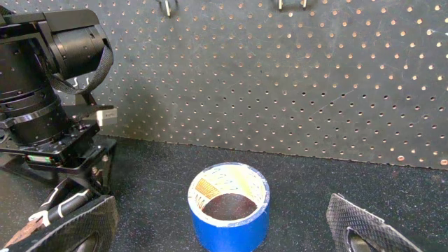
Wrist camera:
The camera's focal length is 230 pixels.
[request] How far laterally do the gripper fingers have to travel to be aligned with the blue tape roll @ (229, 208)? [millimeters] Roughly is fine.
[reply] 6 mm right
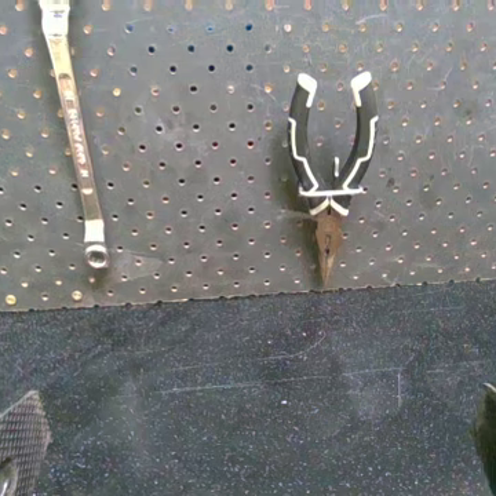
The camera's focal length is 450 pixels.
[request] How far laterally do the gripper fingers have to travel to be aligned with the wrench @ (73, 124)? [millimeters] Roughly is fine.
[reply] 134 mm left
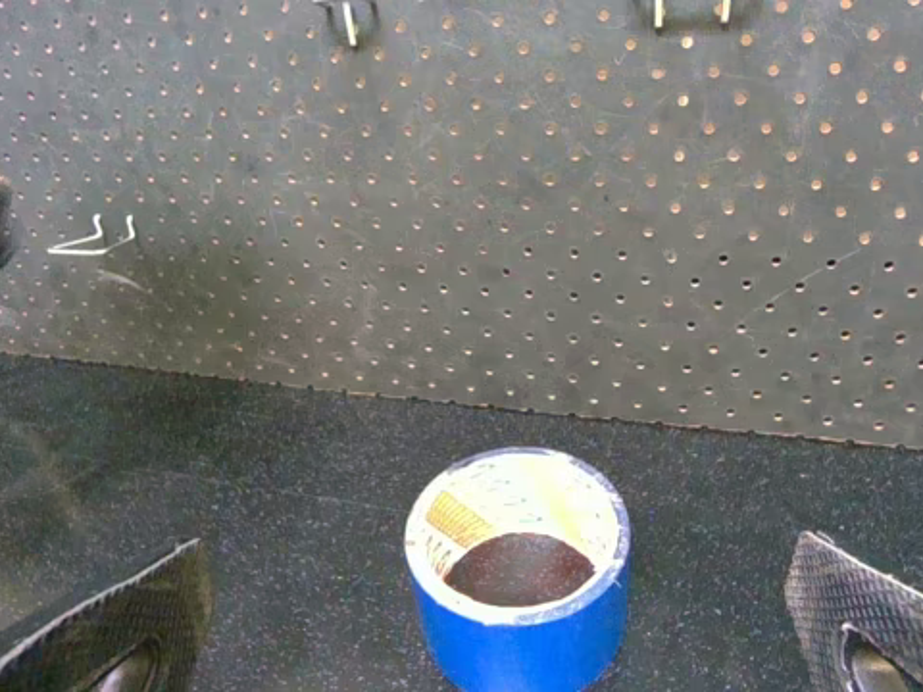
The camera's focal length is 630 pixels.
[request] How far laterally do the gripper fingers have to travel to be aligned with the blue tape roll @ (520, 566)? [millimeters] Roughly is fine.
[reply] 6 mm right
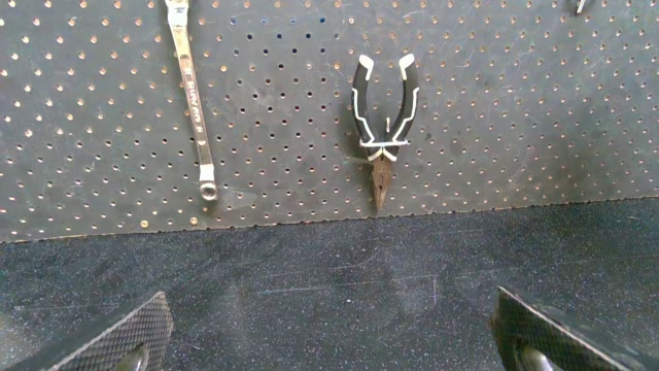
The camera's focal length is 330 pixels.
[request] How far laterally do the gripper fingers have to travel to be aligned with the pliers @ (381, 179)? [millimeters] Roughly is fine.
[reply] 46 mm right
